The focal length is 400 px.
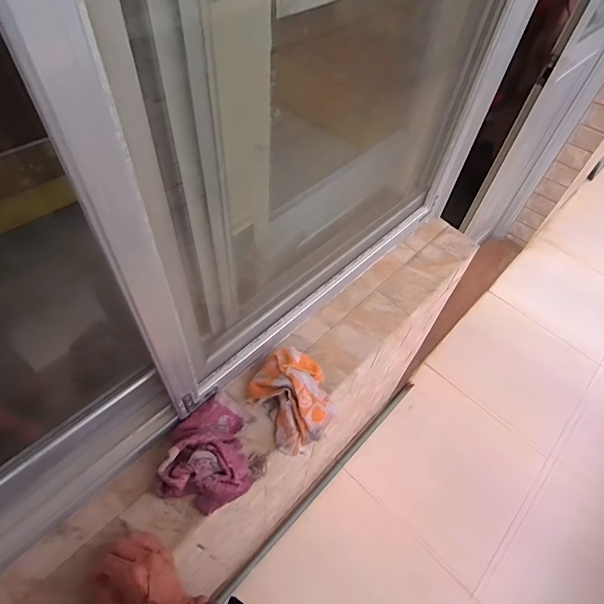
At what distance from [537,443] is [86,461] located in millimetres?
1777

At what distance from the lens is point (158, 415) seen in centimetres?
61.3

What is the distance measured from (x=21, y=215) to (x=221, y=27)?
76.60 inches

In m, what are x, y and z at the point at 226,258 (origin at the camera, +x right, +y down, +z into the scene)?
(-0.099, -0.057, 0.527)

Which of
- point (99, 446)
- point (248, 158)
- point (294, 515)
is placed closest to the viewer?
point (248, 158)

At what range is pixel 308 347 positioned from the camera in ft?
2.490

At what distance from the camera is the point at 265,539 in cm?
128.7

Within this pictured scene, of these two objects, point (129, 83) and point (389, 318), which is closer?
point (129, 83)

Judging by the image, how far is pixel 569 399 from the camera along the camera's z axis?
1805mm

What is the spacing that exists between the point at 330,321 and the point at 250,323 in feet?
0.684

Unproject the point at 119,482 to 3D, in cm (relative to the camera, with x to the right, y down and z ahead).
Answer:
(-26.1, 26.0, 57.6)

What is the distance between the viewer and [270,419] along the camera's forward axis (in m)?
0.666

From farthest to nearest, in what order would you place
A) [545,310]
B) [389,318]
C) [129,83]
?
1. [545,310]
2. [389,318]
3. [129,83]

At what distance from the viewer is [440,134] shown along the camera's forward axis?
31.54 inches

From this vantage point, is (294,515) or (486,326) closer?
(294,515)

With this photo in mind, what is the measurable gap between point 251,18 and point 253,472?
57.3 centimetres

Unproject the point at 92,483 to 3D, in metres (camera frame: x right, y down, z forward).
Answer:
(-0.295, 0.256, 0.565)

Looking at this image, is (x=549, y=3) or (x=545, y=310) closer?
(x=549, y=3)

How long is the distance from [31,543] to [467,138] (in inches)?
39.63

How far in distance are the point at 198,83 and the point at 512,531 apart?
1.761 m

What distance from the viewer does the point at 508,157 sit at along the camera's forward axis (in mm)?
1537

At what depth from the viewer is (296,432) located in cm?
63.9

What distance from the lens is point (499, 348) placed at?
212.6 cm
